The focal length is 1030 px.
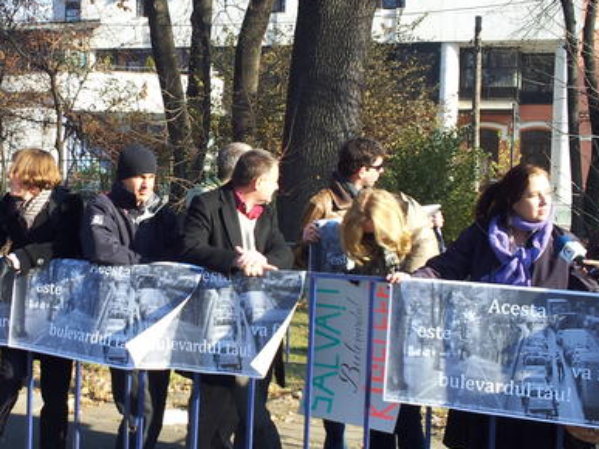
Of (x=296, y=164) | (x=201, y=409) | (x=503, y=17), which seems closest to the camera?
(x=201, y=409)

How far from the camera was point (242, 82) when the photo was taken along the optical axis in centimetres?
1493

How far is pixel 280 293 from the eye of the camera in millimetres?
4817

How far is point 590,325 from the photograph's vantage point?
172 inches

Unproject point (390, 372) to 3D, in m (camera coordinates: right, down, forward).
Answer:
(0.40, 0.66, 4.61)

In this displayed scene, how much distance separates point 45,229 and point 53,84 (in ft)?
42.8

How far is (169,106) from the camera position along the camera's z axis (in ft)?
49.6

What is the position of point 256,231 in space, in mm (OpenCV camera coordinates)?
(-224, 36, 5261)

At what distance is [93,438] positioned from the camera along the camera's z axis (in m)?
6.53

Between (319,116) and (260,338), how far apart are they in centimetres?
622

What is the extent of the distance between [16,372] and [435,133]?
1043 cm

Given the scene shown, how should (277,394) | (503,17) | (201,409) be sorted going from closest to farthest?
(201,409)
(277,394)
(503,17)

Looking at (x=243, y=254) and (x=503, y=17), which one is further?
(x=503, y=17)

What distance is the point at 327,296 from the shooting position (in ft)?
15.9

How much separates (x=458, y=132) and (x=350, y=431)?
9530 millimetres

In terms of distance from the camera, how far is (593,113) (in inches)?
719

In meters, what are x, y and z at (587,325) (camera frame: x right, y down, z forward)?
(1.18, 0.42, 4.36)

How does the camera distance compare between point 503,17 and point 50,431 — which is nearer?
point 50,431

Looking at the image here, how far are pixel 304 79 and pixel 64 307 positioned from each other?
6.19 meters

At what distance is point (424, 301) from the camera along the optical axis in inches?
180

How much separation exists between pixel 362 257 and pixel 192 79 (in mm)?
11576

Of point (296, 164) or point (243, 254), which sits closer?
point (243, 254)

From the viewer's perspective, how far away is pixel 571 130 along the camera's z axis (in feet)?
69.5
